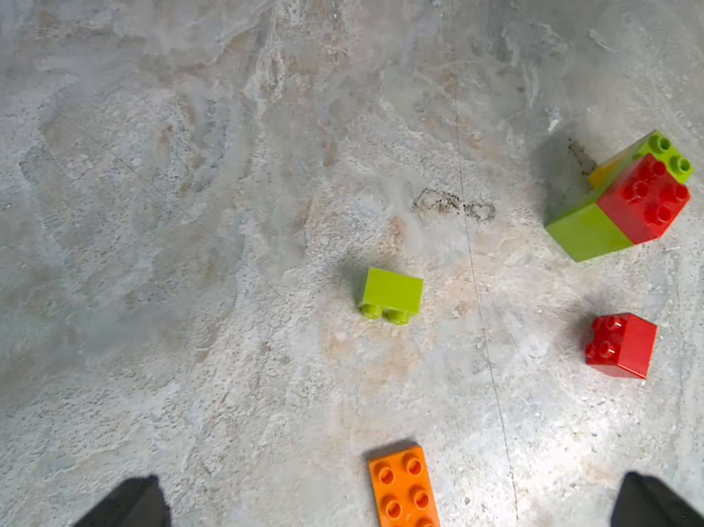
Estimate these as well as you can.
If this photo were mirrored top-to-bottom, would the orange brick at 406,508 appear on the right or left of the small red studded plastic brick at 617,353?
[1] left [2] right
1
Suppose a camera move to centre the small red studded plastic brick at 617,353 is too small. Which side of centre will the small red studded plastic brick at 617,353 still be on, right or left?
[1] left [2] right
2
